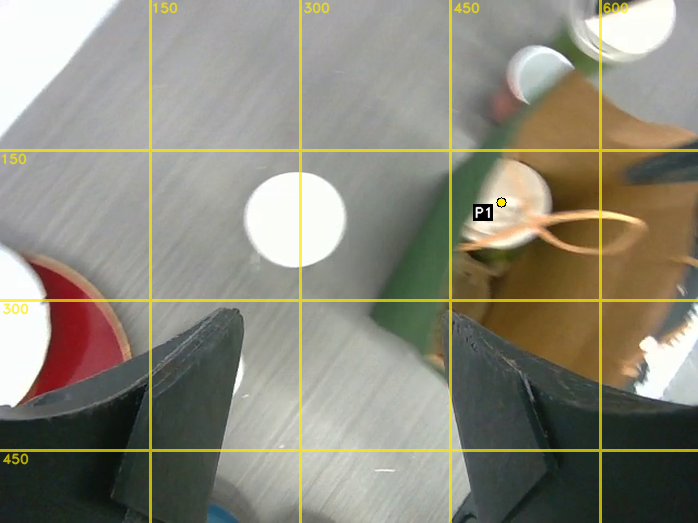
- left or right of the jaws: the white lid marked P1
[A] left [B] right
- B
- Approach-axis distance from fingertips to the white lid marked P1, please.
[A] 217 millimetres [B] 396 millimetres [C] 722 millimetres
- A
